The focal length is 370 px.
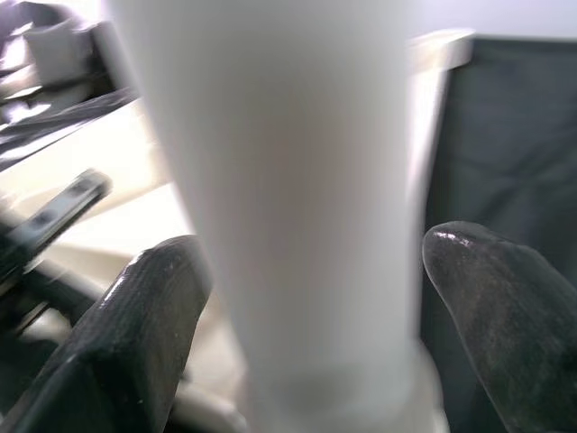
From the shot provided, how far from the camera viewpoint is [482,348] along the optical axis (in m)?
0.072

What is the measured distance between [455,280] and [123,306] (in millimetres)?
70

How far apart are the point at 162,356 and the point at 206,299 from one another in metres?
0.019

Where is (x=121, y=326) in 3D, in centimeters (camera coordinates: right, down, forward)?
(-2.8, 1.9, 6.0)

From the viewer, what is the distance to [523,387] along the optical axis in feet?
0.203

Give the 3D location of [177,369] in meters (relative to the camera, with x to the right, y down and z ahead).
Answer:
(-0.023, 0.032, 0.074)

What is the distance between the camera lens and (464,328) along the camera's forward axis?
0.080 meters

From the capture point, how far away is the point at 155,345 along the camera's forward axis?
0.212 ft

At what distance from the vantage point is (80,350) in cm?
5.7

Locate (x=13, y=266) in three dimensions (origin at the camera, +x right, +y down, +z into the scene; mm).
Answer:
(-98, 19, 129)

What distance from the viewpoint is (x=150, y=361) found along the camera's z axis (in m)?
0.063

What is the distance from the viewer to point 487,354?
0.071 metres

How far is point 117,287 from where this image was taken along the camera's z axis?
0.069 m

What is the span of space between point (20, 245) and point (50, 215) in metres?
0.016

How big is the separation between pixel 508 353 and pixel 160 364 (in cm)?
6.3

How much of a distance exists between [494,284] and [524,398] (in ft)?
0.064

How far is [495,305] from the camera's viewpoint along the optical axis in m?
0.069
